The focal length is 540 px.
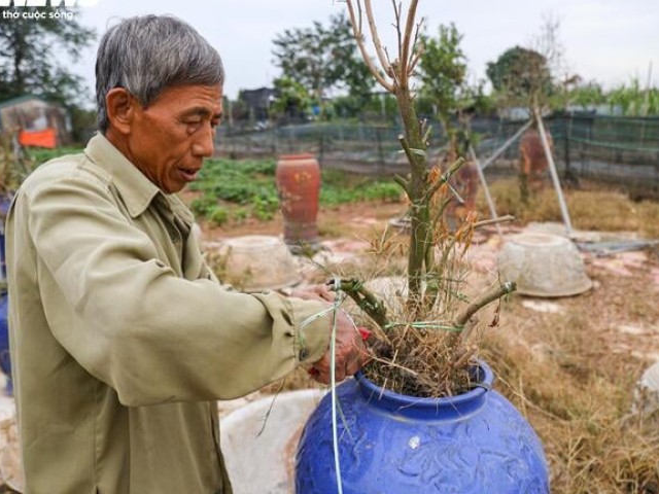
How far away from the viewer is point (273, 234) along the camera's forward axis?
9.32 metres

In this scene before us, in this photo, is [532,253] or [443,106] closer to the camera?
[532,253]

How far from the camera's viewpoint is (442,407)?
1.20 m

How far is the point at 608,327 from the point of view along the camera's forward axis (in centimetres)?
445

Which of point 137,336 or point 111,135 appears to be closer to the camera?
point 137,336

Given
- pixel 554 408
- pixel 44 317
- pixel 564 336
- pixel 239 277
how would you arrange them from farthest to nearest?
pixel 239 277, pixel 564 336, pixel 554 408, pixel 44 317

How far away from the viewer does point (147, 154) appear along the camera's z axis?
1195mm

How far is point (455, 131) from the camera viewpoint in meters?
8.01

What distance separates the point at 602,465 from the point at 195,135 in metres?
2.32

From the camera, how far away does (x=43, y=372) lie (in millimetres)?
1100

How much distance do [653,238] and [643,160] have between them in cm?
347

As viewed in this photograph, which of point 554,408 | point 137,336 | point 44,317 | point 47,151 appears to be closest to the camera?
point 137,336

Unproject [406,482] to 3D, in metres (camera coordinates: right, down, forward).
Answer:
(0.16, 0.49, 1.13)

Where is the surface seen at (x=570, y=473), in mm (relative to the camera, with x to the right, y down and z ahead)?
(1062, 999, 2355)

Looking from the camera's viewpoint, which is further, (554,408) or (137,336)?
(554,408)

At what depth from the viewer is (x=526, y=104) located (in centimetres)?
898

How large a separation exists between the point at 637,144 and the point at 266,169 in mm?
10141

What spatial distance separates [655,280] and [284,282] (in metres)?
3.94

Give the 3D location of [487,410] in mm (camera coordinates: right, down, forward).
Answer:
(372, 384, 1264)

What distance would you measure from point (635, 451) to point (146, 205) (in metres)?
2.34

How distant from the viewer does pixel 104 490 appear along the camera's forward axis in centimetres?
114

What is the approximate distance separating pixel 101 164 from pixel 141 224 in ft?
0.49

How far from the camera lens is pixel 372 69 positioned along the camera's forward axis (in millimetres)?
1250
